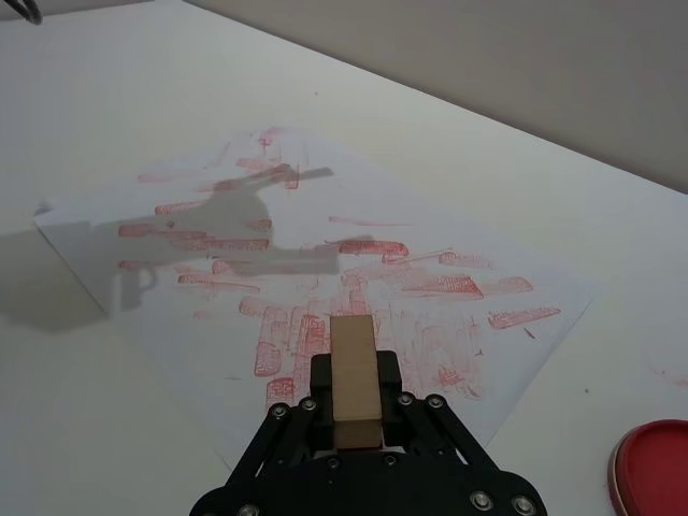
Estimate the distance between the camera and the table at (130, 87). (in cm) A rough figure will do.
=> 41 cm.
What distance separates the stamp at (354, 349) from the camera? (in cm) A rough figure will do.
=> Close to 16 cm.
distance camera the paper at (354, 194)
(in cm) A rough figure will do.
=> Around 30 cm.
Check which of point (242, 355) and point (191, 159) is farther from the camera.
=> Point (191, 159) sits farther back.
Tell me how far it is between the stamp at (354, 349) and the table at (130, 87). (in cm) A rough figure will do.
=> That's roughly 39 cm.
